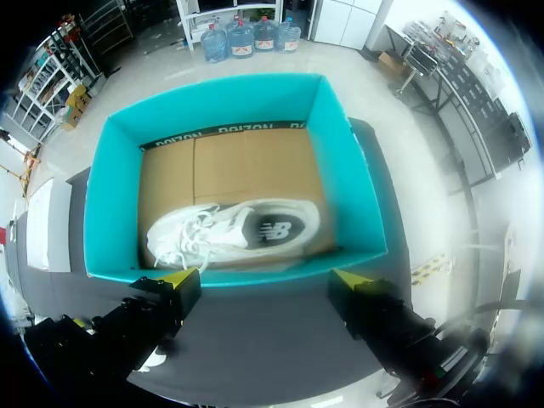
What is the depth separation between the point at (305,74) and the point at (393,92), the farther of the two? (Unit: m) 1.273 meters
What is the depth separation between the point at (341,282) and the point at (254,58), the farther of the two? (Unit: m) 1.438 meters
What is the depth separation between the point at (345,155) and the point at (159,85), the farther of the two? (Unit: m) 1.205 meters
What's the z-distance of the point at (199,167) from the camera? (Unit: m) 0.342 meters
